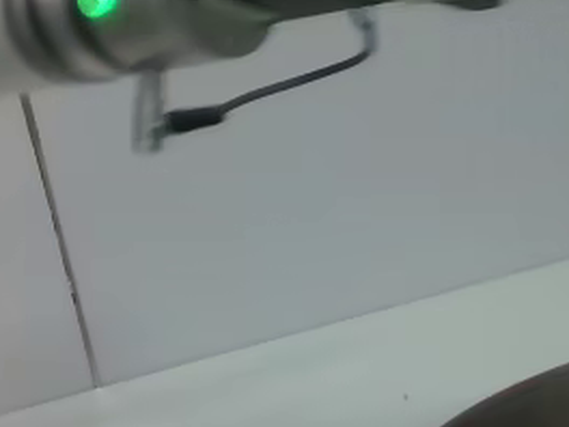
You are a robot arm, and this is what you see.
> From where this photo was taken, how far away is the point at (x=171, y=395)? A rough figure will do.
0.83 metres
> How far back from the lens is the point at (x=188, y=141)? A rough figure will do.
0.89 metres
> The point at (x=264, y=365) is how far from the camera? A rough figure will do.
0.86 metres
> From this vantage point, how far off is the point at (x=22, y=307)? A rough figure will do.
0.87 metres
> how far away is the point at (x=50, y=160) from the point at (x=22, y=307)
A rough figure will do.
0.10 metres
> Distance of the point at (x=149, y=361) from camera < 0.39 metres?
nope
